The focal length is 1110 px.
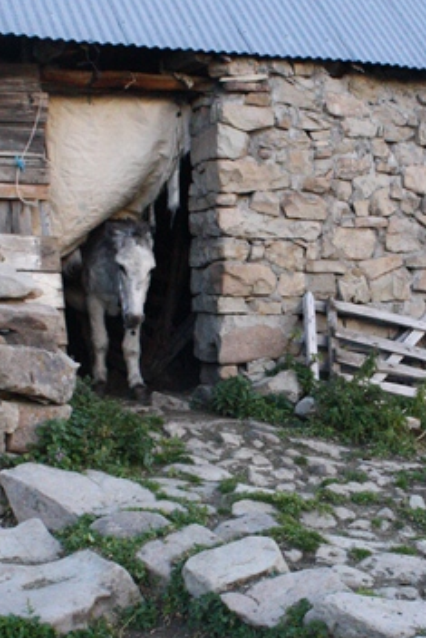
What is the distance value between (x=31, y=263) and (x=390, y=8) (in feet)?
15.3

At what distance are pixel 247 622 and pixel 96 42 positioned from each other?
5.17 meters

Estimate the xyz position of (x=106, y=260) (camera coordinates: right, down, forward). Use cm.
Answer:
(-94, -52, 983)

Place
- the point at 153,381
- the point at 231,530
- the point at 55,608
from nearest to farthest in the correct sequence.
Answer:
the point at 55,608 → the point at 231,530 → the point at 153,381

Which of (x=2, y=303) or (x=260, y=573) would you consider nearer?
(x=260, y=573)

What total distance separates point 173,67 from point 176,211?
138 centimetres

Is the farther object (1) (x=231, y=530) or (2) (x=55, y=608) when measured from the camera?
(1) (x=231, y=530)

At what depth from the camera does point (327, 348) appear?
949 centimetres

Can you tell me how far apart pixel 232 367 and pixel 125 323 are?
3.48ft

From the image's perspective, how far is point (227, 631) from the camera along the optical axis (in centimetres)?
487

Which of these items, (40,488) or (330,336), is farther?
(330,336)

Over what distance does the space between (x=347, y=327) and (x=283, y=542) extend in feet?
13.5

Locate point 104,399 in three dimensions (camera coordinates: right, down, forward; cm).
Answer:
(-82, 61, 839)

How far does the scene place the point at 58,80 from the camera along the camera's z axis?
907 cm

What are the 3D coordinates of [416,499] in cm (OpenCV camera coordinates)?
(128, 114, 697)

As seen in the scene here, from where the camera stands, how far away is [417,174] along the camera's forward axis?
9885 millimetres

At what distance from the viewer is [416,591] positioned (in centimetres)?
531

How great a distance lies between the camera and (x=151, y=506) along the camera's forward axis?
6059mm

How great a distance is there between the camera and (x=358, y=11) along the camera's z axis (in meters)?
10.0

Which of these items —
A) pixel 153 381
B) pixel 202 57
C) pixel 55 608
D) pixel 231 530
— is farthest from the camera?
pixel 153 381

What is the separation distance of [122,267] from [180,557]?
15.0 ft

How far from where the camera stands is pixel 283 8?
9688 millimetres

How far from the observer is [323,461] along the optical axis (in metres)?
7.66
